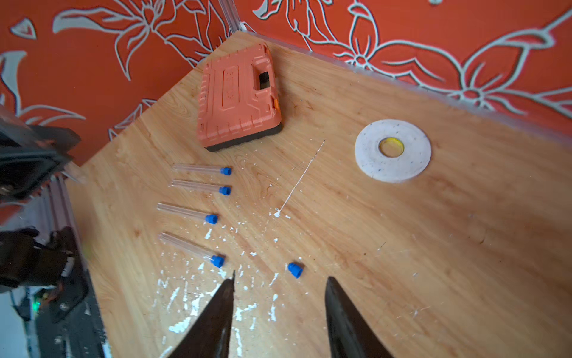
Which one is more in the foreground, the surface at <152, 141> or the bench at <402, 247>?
The bench at <402, 247>
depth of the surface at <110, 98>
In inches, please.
23.4 in
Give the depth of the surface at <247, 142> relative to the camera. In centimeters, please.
46.8 cm
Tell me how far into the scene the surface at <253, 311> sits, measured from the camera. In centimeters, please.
31.0 cm
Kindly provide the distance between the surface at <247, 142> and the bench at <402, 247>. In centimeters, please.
35.5 cm
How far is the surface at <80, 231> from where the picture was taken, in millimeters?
472 mm
